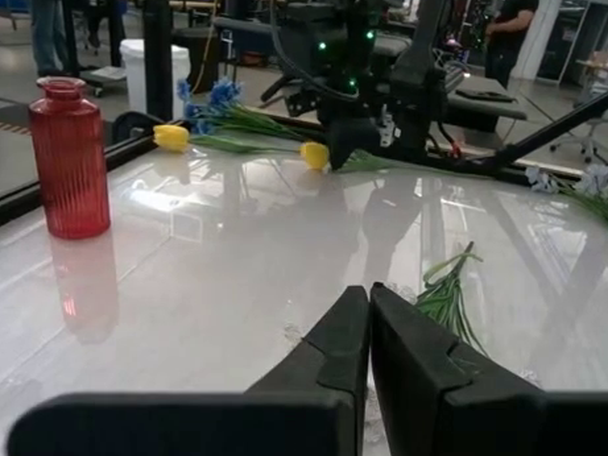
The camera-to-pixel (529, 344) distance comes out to 0.34m.
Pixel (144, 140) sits 0.61m from the camera.
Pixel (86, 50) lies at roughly 4.65m from the camera.
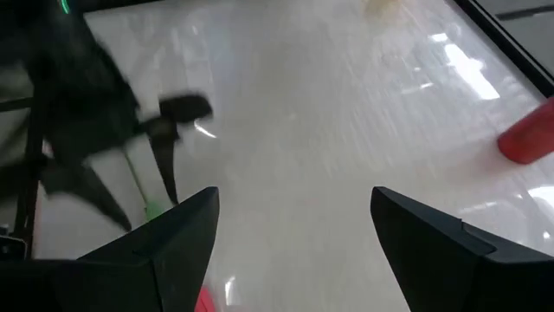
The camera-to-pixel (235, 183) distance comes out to 0.35m.
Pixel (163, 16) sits 0.52m from the camera.
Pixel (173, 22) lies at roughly 0.51m from the camera.
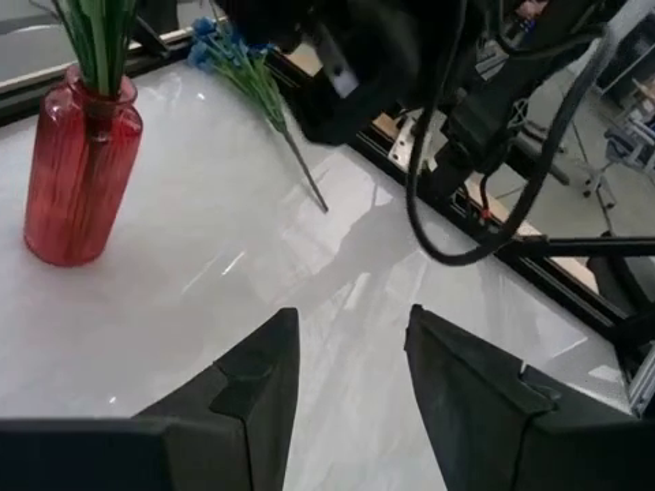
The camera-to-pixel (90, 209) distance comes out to 0.26m.
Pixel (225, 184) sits 0.44m from the camera.
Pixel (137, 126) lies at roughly 0.25m from the camera.
